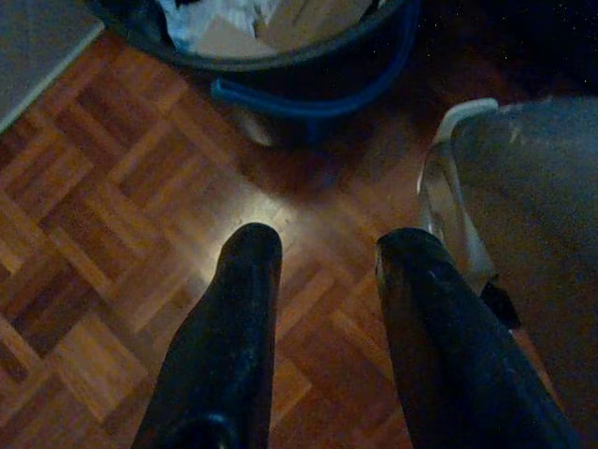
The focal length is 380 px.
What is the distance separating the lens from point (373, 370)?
1.545ft

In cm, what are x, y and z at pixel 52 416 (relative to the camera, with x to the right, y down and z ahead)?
(-33.3, 25.1, 50.2)

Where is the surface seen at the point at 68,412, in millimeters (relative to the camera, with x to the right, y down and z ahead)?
(-311, 246, 501)

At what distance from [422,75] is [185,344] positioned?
0.525 meters

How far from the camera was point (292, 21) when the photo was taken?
34.5 centimetres

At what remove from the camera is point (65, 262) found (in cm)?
51.8

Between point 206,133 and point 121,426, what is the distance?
0.405m

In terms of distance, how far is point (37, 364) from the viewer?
51.0 cm

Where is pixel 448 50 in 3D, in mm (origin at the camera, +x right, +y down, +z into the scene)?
(197, -238, 500)

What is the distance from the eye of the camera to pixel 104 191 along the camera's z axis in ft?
1.708

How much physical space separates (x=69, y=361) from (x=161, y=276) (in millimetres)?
169

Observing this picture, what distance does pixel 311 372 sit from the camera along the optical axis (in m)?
0.477

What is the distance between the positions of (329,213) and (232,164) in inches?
5.82

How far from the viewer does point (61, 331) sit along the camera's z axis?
1.677 ft

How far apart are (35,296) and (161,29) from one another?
0.399 meters

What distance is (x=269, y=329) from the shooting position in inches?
2.58

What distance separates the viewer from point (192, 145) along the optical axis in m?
0.516

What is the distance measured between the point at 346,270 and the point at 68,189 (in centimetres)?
40.1
